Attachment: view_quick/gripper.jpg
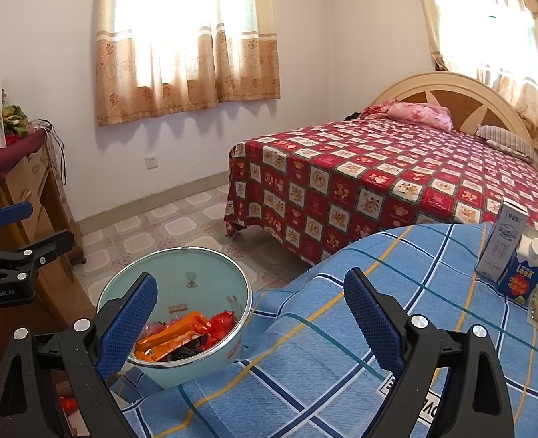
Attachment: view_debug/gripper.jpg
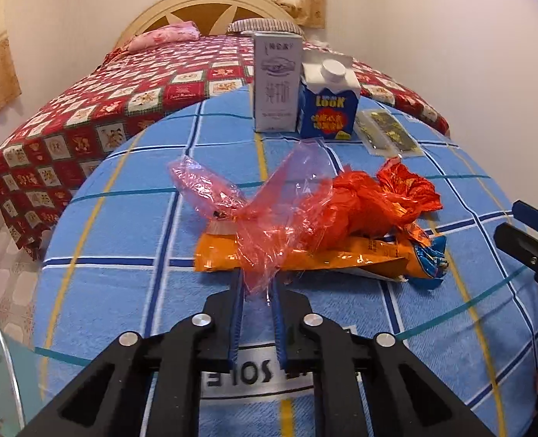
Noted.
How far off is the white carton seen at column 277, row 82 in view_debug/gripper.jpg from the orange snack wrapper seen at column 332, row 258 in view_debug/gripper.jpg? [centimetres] 21.4
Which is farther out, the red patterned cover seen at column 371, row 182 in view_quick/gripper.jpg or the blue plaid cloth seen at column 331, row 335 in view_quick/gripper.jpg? red patterned cover
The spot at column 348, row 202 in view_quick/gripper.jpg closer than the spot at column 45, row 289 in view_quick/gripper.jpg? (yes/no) No
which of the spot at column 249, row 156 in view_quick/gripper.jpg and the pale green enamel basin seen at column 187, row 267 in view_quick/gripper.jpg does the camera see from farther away spot at column 249, row 156 in view_quick/gripper.jpg
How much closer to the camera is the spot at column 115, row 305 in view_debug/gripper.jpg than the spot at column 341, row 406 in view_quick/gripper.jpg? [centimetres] 4.2
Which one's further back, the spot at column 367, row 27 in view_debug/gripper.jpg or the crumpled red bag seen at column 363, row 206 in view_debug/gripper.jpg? spot at column 367, row 27 in view_debug/gripper.jpg
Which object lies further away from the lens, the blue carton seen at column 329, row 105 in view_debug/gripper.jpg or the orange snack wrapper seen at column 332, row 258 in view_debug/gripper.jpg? blue carton
